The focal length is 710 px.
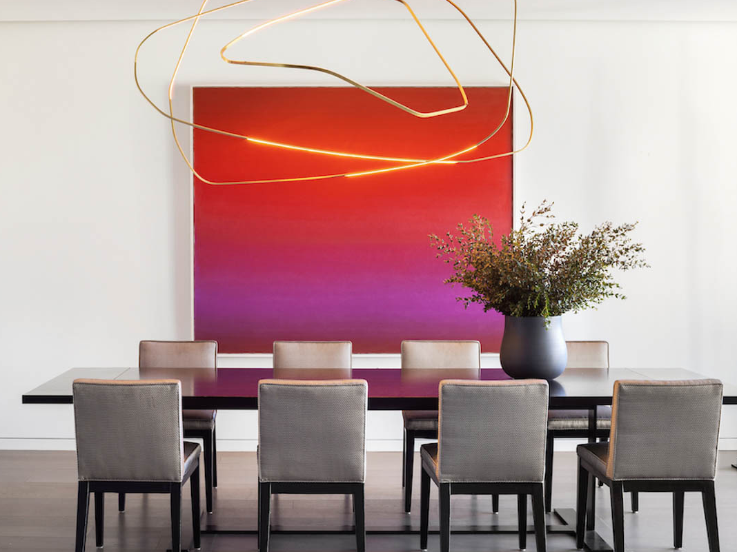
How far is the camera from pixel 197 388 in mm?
3258

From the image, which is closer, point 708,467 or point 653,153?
point 708,467

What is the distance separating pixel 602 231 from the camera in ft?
10.6

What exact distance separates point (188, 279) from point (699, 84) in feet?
12.6

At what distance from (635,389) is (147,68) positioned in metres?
3.81

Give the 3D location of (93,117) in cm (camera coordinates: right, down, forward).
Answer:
(-193, -111, 487)

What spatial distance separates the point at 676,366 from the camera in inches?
205

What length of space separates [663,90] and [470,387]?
3.29 m

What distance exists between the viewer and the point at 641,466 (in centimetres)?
298

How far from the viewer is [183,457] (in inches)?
119

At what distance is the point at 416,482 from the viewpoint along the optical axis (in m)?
4.39

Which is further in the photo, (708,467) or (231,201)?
(231,201)

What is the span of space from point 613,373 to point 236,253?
8.43 feet

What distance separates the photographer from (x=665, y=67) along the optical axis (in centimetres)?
511

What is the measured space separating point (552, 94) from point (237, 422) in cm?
321

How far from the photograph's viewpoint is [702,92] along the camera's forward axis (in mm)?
5125

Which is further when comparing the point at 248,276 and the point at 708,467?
the point at 248,276

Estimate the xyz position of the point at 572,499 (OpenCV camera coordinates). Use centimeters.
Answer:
(113, 125, 408)

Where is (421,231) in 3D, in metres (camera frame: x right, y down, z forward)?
(0.37, -0.32, 5.03)

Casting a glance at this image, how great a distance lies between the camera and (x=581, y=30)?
5.07 m

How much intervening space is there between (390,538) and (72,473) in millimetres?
2155
